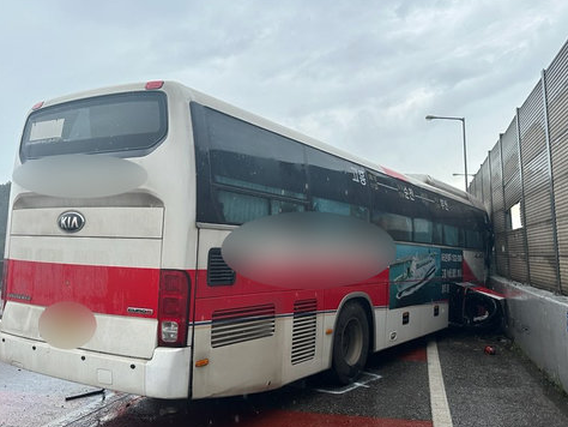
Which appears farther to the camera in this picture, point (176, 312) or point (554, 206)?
point (554, 206)

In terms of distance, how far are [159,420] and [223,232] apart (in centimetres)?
220

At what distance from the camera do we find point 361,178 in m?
6.81

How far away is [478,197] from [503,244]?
17.1 ft

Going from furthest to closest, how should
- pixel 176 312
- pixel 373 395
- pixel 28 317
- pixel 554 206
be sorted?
pixel 554 206, pixel 373 395, pixel 28 317, pixel 176 312

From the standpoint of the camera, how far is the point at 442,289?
932 cm

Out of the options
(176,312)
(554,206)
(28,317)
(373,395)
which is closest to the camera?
(176,312)

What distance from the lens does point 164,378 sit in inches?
150

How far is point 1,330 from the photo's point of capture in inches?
196

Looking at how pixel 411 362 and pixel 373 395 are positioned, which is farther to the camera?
pixel 411 362

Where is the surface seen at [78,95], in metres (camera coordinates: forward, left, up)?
(4.92, 2.12, 1.22)

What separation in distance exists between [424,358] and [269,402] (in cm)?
352

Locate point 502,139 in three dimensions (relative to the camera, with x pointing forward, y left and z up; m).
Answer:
(11.42, -5.59, 1.88)

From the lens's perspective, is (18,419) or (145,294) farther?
(18,419)

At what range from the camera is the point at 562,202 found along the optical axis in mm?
6418

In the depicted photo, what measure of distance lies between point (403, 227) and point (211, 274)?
4433 millimetres

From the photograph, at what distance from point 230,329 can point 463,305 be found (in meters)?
6.99

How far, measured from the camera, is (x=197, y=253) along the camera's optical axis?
13.3 feet

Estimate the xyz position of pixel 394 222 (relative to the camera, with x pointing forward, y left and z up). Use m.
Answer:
(7.45, -1.82, -0.15)

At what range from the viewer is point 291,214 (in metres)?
5.29

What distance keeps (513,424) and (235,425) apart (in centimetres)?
288

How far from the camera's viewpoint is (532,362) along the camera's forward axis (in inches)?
281

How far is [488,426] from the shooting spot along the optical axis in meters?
4.56
